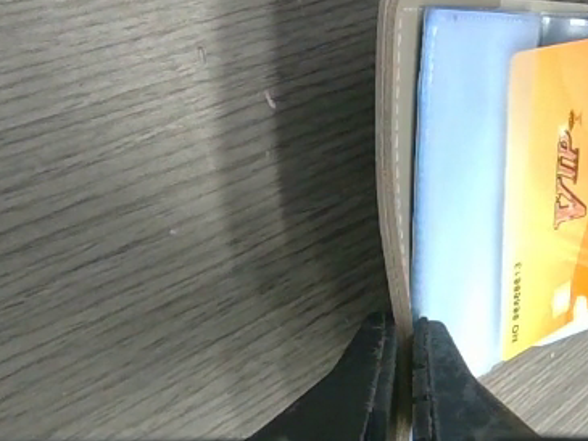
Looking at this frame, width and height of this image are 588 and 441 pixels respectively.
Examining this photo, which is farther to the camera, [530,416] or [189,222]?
[530,416]

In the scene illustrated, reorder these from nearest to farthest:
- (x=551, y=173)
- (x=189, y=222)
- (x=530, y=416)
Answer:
(x=189, y=222) → (x=551, y=173) → (x=530, y=416)

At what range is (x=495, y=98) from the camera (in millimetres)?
159

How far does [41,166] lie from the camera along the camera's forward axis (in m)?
0.13

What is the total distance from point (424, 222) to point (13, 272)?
8.2 centimetres

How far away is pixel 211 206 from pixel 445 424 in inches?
3.01

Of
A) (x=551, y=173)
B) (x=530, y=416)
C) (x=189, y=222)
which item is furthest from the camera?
(x=530, y=416)

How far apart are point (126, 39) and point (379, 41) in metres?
0.05

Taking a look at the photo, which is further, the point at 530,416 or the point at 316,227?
the point at 530,416

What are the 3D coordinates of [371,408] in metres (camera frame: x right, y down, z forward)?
(0.011, 0.026, 0.095)

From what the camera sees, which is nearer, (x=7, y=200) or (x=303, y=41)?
(x=7, y=200)

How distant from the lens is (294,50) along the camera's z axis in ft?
0.48

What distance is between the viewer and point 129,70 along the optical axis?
0.13 m

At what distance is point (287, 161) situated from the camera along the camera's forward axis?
0.15 meters

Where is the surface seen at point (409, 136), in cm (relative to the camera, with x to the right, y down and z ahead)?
(2.6, -1.8, 15.1)

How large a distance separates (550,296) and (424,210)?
64mm

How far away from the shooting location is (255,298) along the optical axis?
0.16 m

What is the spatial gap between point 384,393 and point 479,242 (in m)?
0.07

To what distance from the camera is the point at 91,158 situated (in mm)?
132

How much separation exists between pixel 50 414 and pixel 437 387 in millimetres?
80

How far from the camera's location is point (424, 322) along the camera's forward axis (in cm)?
13.8

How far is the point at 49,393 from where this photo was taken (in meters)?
0.14

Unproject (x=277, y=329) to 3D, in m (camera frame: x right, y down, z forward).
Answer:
(-0.003, 0.025, 0.164)
